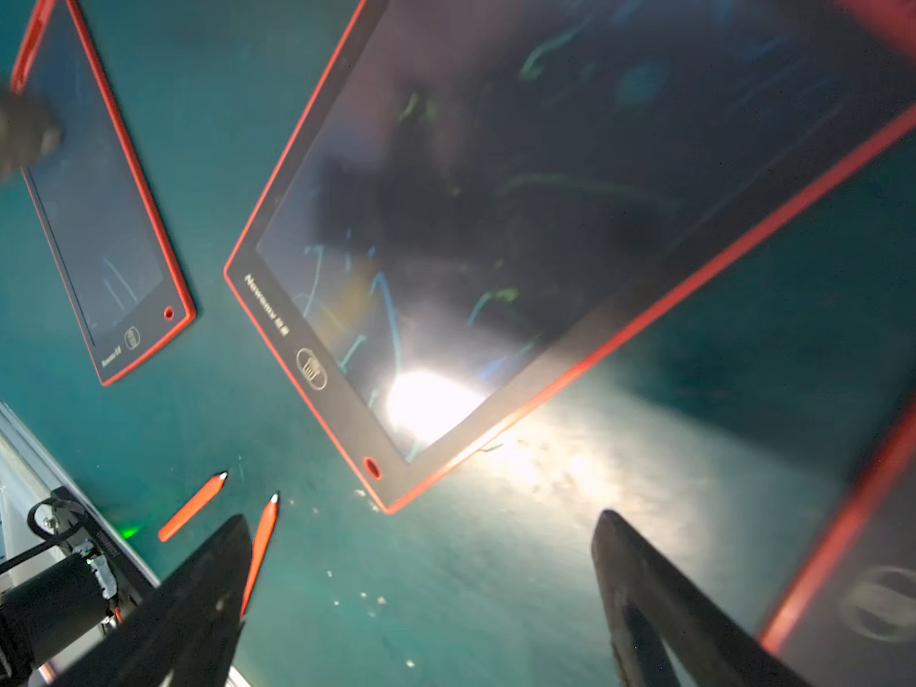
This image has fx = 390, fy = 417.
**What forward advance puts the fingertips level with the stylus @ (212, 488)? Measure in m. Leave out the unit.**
0.117

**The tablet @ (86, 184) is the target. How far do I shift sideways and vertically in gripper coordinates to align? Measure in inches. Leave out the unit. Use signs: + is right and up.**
-9.0, 2.0

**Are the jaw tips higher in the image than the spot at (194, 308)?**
No

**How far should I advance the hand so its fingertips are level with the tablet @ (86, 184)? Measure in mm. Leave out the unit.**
209

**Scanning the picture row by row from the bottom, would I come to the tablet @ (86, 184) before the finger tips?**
No

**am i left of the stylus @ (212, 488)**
No

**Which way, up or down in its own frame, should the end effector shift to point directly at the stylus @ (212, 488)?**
down

